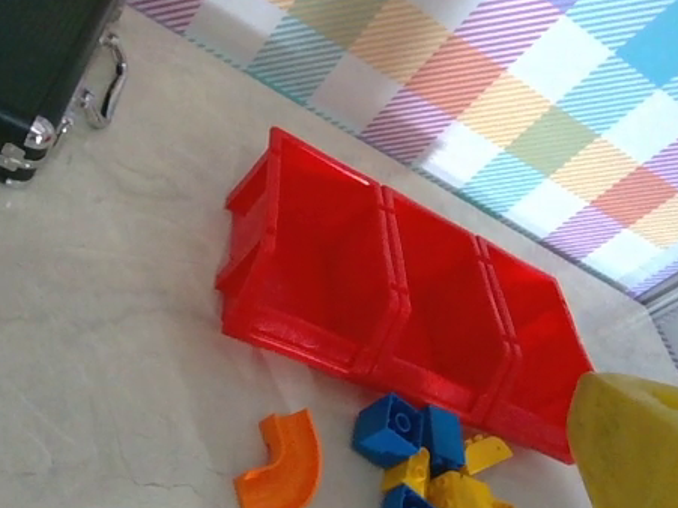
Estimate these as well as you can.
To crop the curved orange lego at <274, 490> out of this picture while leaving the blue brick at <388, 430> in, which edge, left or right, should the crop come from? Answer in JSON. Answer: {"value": "left"}
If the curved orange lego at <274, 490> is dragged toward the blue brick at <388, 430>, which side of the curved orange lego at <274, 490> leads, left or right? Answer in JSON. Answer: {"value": "right"}
